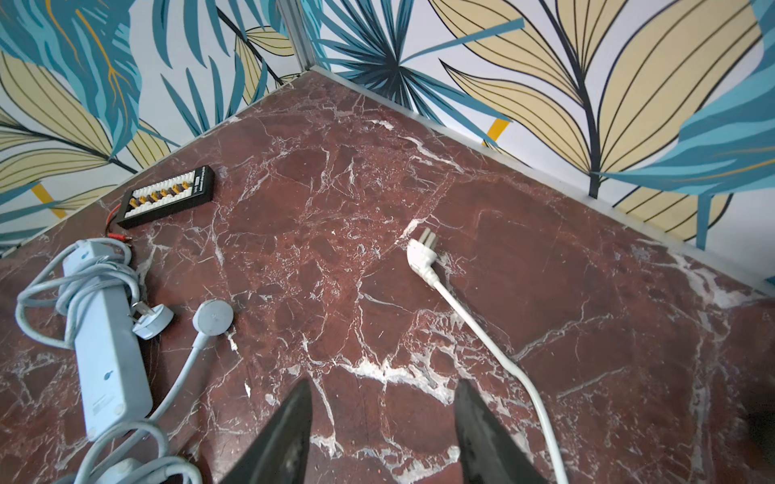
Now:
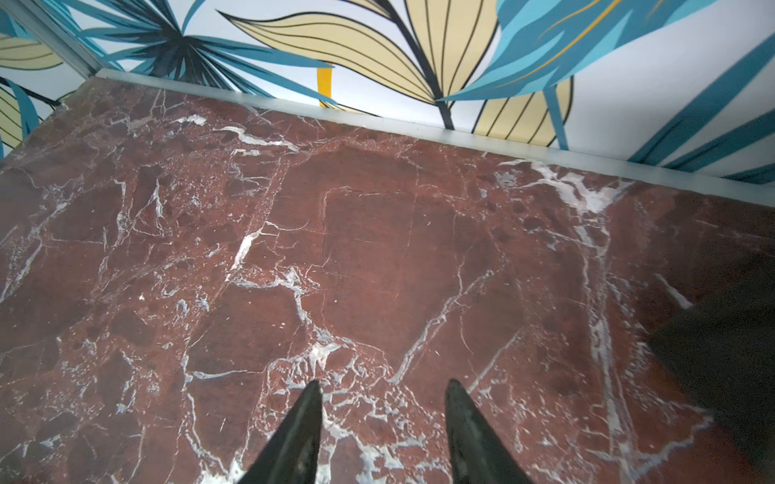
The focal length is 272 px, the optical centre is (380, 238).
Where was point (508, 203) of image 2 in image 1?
[638, 271]
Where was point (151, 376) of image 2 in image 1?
[335, 285]
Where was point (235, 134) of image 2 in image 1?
[415, 145]
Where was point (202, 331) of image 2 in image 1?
[373, 270]
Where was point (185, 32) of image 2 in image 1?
[403, 63]
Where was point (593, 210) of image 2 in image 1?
[719, 304]
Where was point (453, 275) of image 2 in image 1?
[577, 306]
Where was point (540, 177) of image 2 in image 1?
[673, 262]
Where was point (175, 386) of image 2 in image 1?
[350, 297]
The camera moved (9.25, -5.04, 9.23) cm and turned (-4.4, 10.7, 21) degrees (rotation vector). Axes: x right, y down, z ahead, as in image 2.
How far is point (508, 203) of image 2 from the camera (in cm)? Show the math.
Match in image 1: (638, 271)
Lens distortion: small
Corrected for the turn = (638, 271) rotated by (4.4, -10.7, -21) degrees = (549, 174)
Disparity in x = 549 - 508 = 41 px
Pixels from centre = 549 - 380 = 169 px
Depth = (focal length * move right - pixels from centre * move ahead) / disparity = (272 * 9.25 - 169 * 9.23) / 41 = (2516 - 1559.87) / 41 = 956.13 / 41 = 23.3 cm
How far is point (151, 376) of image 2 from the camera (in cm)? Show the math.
Match in image 1: (335, 285)
Lens distortion: small, but non-square pixels can throw off triangulation
Depth ≈ 22.2 cm
